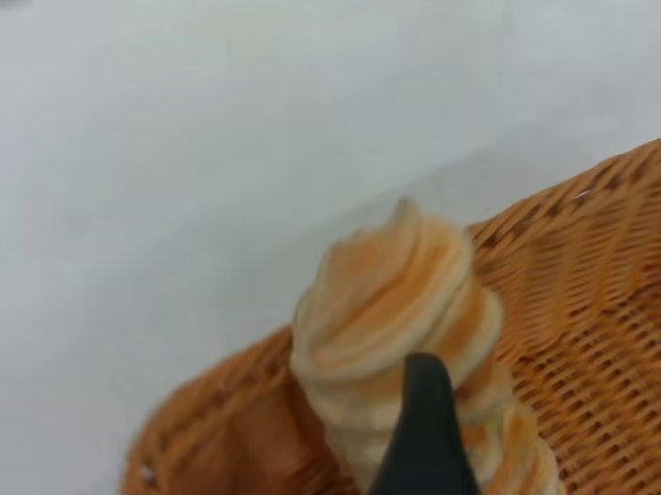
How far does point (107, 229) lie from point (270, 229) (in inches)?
3.06

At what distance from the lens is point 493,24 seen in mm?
391

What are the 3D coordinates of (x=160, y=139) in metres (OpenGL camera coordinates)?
(-0.092, 0.060, -0.331)

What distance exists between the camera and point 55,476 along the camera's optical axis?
26.0 centimetres

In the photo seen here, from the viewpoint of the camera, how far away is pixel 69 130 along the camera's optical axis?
0.327 m

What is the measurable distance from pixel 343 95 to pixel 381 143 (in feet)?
0.121

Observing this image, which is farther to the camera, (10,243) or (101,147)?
(101,147)

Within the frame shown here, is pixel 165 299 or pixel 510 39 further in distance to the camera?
pixel 510 39

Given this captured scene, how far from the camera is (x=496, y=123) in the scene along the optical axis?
361 millimetres

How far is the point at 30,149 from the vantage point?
12.59 inches

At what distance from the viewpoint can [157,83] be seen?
13.59 inches

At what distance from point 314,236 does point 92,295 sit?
4.26 inches

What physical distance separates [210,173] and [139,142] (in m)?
0.040

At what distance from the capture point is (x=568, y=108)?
370 millimetres

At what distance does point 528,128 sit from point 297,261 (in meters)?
0.157

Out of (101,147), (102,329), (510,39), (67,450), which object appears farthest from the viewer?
(510,39)

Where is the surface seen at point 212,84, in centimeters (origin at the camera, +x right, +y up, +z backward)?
(-6.9, 9.4, -34.9)

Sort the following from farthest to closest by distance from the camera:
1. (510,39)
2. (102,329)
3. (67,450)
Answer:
(510,39), (102,329), (67,450)

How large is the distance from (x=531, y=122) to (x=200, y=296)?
0.210m

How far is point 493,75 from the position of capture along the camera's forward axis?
0.374m

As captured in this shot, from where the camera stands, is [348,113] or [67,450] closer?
[67,450]

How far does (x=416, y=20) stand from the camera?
38.6cm

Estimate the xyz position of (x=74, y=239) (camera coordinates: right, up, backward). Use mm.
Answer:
(-125, 7, -304)
